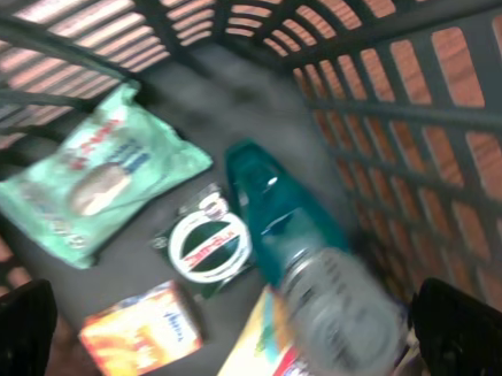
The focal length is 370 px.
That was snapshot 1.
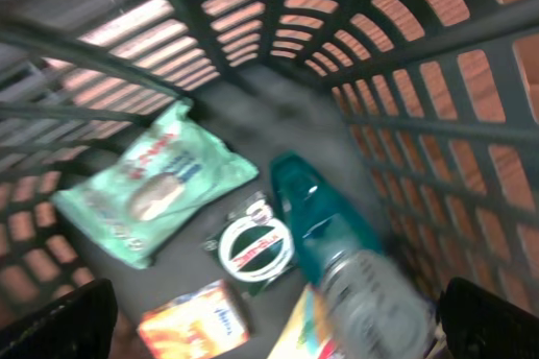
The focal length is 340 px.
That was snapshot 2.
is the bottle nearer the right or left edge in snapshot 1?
Right
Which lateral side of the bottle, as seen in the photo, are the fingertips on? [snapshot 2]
Left
